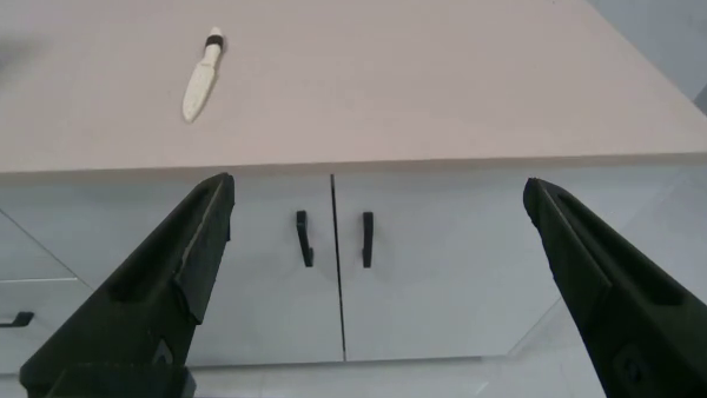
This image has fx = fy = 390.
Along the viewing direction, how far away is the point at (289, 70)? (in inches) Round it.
20
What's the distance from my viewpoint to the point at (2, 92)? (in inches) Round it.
19
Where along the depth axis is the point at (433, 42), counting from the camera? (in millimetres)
584
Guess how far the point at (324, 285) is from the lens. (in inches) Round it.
25
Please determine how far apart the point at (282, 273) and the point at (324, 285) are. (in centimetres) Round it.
7
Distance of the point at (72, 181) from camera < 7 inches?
no
